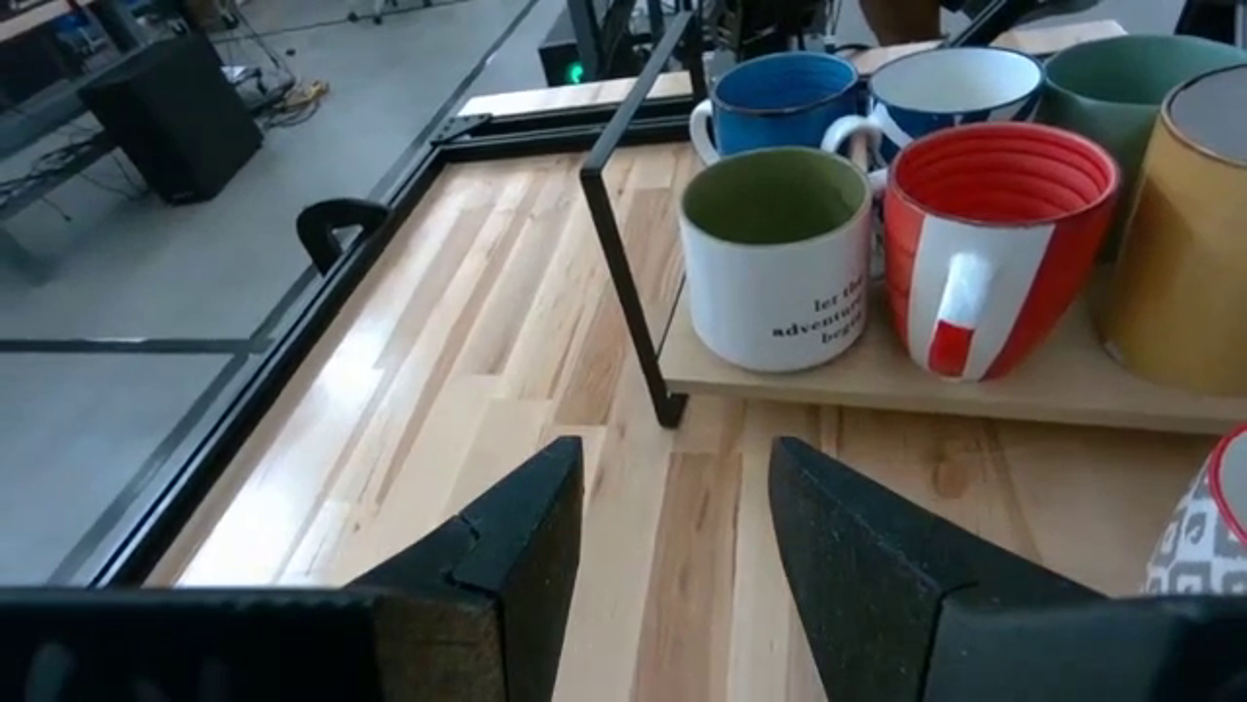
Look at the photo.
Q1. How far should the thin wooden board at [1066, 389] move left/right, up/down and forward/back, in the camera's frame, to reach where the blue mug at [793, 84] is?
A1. left: 11.3 cm, up: 18.5 cm, forward: 8.2 cm

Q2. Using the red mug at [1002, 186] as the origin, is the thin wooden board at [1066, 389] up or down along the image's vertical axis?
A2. down

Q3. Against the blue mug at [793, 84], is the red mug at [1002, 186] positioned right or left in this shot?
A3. right

